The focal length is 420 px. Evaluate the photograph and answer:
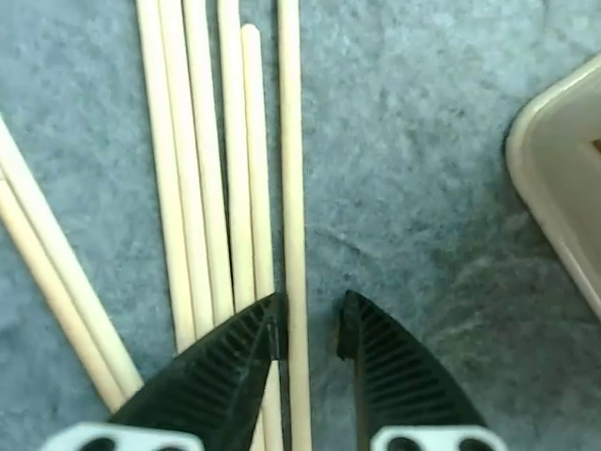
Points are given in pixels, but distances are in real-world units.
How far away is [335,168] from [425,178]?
0.027m

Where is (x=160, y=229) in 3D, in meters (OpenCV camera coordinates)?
(-0.043, 0.001, 0.119)

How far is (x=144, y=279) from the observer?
4.72 inches

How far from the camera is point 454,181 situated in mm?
125

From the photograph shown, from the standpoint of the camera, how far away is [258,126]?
0.388 feet

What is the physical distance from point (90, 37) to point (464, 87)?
105 millimetres

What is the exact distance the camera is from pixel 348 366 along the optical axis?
0.412 ft

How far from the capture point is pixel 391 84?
12.2 centimetres

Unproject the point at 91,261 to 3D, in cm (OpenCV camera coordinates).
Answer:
(-6.1, 1.0, 11.8)

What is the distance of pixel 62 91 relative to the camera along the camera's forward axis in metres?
0.115

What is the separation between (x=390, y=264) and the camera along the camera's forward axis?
125 millimetres

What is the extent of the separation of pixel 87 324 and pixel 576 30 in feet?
0.539

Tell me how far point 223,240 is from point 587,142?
94mm

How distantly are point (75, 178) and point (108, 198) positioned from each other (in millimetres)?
10

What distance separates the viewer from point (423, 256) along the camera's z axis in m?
0.125

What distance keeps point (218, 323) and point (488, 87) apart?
0.104m

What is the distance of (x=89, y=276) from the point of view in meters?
0.119

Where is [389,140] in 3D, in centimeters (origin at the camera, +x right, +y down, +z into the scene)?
(2.3, -2.5, 12.3)
